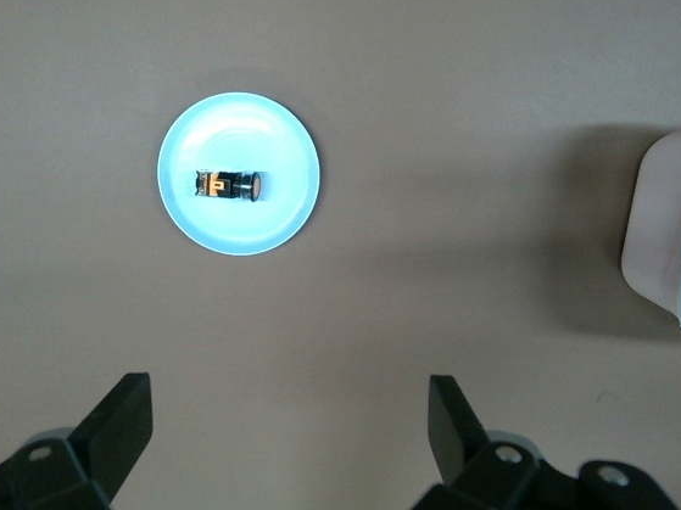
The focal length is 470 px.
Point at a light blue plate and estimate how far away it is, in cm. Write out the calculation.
Position in the image: (233, 132)
Opposite edges: (238, 93), (238, 255)
Apparent span = 255 - 93 = 162 px
True span ≈ 18.5 cm
Depth = focal length * true span / apparent span = 470 * 18.5 / 162 = 53.7 cm
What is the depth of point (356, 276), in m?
0.573
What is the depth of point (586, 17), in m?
0.521
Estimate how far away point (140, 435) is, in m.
0.143
